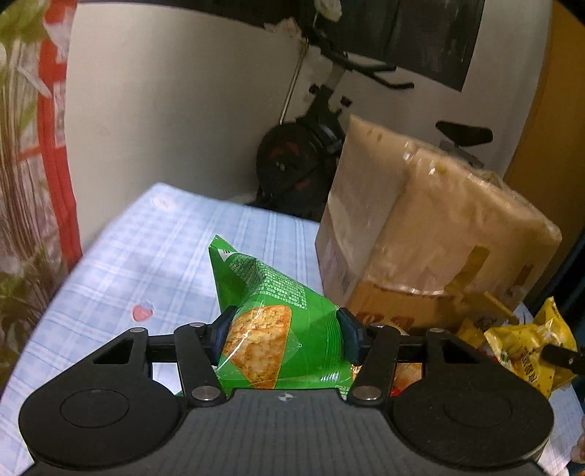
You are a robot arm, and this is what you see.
Depth to the exercise bike at (314, 146), please.
1. 2.350 m 2. 1.218 m
-> 2
Camera distance of the green snack bag at (270, 314)?
1. 0.206 m 2. 0.578 m 3. 0.345 m 4. 0.123 m
-> 4
Is the camera more than 0.6 m away from the blue checked tablecloth at (146, 256)?
1. No 2. Yes
-> 1
Kindly provide the distance between the blue checked tablecloth at (146, 256) and the exercise bike at (314, 146).
1. 0.689 m 2. 0.456 m 3. 1.041 m
-> 3
need distance pixel (174, 171) to the cardboard box at (420, 227)
1. 2.194 m 2. 1.178 m
-> 2
How far off is pixel (234, 65) from whoever took this picture?
1. 1.072 m 2. 5.725 m 3. 1.874 m 4. 3.276 m
-> 1
Pixel (244, 202) is how far from the camera?
1. 0.858 m 2. 1.592 m 3. 0.463 m
-> 2
